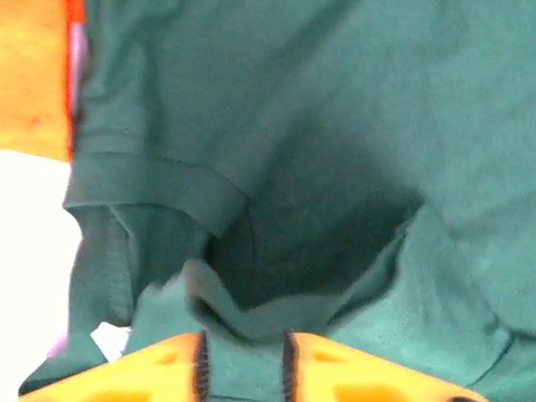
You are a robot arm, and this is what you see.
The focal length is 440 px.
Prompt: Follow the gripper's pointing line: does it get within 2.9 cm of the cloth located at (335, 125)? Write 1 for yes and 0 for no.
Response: 0

